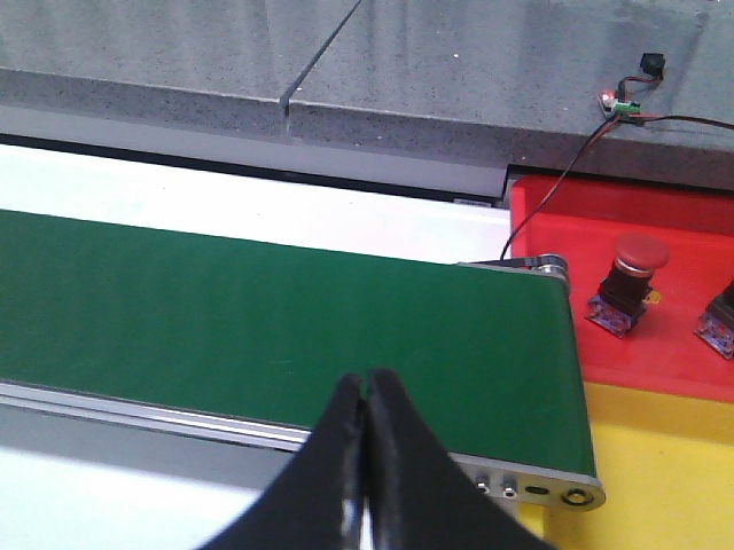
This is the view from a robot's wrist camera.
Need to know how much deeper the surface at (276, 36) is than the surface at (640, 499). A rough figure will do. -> 0.33 m
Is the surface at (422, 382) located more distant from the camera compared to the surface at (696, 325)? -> No
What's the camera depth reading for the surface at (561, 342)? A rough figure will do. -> 0.35 m
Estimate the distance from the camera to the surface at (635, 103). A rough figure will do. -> 0.52 m
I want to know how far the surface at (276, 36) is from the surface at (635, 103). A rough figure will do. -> 0.41 m
